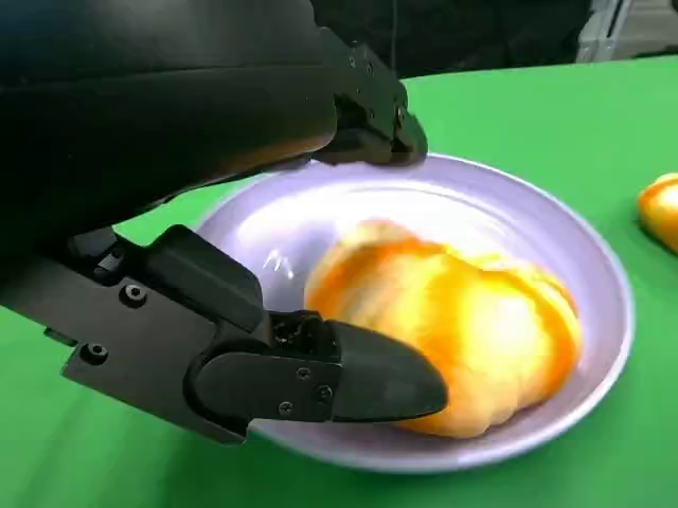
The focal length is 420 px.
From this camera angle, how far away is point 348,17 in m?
0.720

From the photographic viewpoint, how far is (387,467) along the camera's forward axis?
4.61 inches

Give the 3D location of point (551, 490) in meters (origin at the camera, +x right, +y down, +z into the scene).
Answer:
(0.065, 0.075, 0.130)

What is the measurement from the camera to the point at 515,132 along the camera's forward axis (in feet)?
1.140

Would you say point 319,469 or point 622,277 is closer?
point 319,469

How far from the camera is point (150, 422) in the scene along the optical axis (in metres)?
0.157

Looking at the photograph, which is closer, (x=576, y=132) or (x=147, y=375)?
(x=147, y=375)

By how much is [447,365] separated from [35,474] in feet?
0.479

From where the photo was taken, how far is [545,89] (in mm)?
430

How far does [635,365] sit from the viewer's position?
0.165 metres

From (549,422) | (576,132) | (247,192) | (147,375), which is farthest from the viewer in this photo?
(576,132)

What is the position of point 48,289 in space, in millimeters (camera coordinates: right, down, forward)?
(-52, 6, 72)

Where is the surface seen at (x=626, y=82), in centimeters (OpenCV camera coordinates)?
(29.9, -18.5, 43.8)

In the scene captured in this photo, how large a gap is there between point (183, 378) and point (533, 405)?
0.118m

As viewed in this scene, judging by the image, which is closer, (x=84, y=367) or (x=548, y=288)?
(x=84, y=367)

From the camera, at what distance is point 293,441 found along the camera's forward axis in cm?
12.4

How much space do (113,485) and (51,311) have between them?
3.90 inches

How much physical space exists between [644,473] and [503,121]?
30.7 centimetres

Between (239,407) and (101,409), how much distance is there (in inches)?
4.26

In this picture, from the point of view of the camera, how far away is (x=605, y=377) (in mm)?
135

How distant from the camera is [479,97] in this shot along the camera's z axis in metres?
0.420

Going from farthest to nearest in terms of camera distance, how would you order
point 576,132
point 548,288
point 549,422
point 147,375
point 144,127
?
point 576,132 → point 548,288 → point 549,422 → point 147,375 → point 144,127

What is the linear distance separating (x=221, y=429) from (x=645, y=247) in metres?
0.234
